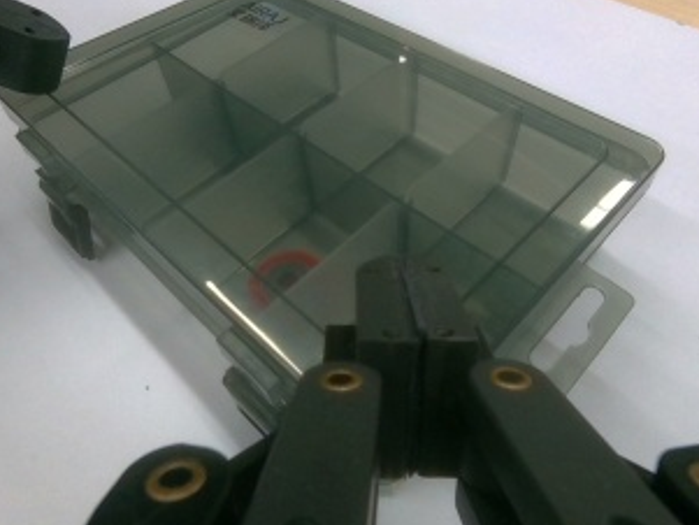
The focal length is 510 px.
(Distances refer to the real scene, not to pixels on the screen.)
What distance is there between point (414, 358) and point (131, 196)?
122 millimetres

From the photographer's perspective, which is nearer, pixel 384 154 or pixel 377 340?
pixel 377 340

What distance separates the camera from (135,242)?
15.6 centimetres

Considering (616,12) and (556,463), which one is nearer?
(556,463)

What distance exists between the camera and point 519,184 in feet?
0.64

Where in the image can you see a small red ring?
(282, 275)

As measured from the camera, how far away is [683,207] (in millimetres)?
205

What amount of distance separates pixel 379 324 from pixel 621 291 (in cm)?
9.5

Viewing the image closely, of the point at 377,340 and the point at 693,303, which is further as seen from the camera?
the point at 693,303

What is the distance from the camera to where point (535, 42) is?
0.900 ft

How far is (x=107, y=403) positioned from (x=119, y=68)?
0.441 ft

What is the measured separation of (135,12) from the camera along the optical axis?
1.022 feet

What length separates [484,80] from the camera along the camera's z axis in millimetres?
188

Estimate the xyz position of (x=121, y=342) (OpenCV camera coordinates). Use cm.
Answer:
(-8.1, 2.9, 17.9)

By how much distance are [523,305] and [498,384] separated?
5.7 cm

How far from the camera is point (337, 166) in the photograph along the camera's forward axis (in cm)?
17.4

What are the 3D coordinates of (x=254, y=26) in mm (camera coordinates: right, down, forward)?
(-45, -111, 238)

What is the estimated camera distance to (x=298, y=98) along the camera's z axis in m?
0.23
